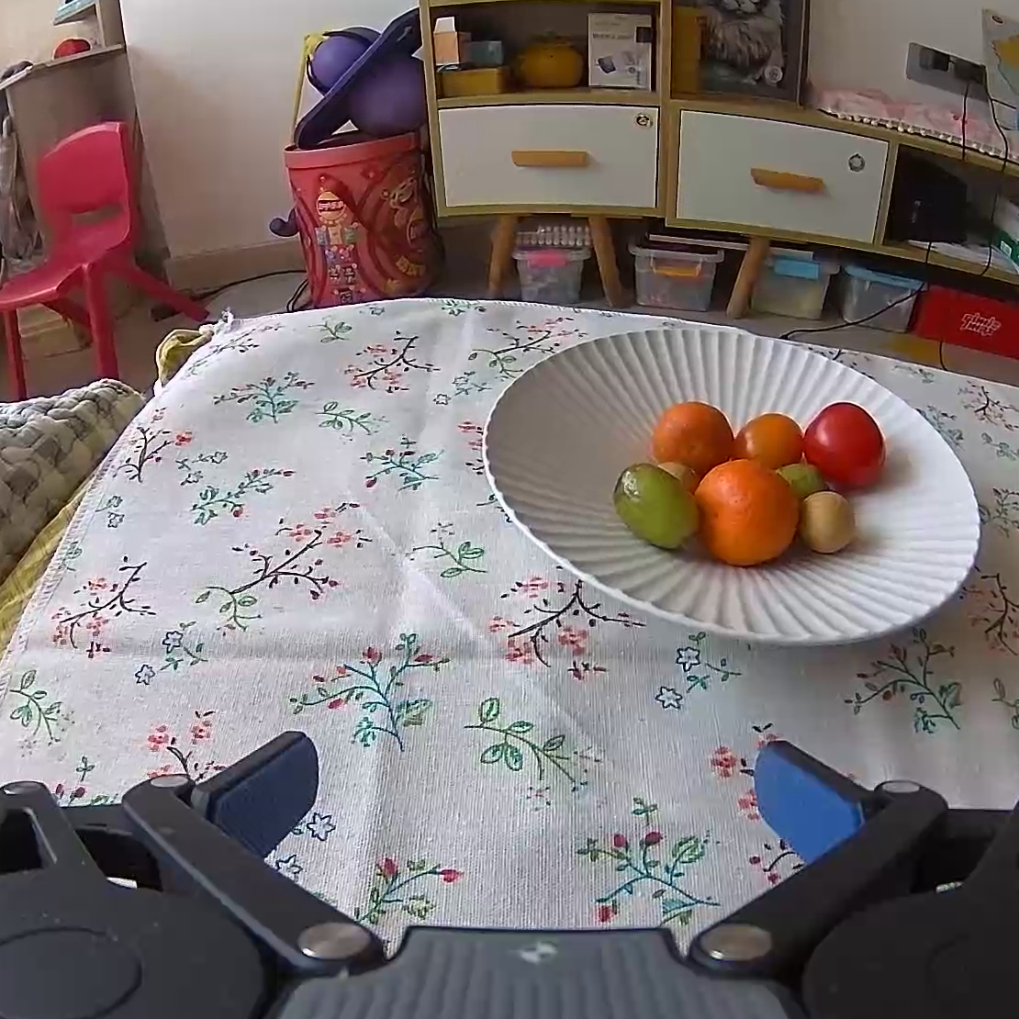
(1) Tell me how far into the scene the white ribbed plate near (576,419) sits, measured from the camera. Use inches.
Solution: 12.1 in.
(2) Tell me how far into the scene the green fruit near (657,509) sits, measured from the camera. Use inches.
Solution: 9.9 in.
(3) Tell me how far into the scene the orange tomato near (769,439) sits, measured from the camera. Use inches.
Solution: 11.3 in.
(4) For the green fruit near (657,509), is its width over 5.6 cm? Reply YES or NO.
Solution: NO.
